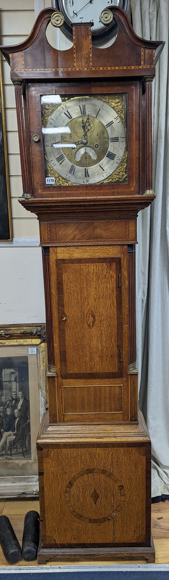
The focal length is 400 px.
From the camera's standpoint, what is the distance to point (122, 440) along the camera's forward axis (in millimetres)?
1687

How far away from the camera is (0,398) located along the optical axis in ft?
7.46

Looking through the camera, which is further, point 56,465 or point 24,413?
point 24,413

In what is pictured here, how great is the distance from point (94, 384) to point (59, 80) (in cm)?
123

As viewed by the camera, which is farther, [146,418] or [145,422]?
[146,418]

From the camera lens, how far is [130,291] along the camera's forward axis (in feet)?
5.46

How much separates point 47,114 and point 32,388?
1.45 metres

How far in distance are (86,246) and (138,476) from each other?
1.02 meters

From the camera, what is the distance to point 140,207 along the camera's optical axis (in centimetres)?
159

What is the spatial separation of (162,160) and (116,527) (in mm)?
1743

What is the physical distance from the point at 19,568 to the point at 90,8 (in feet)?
8.54

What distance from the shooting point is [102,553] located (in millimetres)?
1771

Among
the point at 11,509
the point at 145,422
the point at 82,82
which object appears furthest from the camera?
the point at 11,509

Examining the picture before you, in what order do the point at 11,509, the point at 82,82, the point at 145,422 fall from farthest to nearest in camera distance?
the point at 11,509
the point at 145,422
the point at 82,82

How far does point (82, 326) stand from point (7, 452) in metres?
1.07

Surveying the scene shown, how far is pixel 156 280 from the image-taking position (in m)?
2.13

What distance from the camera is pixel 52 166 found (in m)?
1.56

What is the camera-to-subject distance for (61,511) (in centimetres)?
176

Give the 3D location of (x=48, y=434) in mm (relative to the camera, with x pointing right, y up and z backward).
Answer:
(-154, -629, -1724)

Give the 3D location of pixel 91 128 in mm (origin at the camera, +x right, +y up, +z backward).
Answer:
(27, 619, -1521)

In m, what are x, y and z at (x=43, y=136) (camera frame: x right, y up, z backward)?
(-0.16, 0.59, -1.54)

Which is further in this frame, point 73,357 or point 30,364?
point 30,364

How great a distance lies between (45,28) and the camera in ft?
4.77
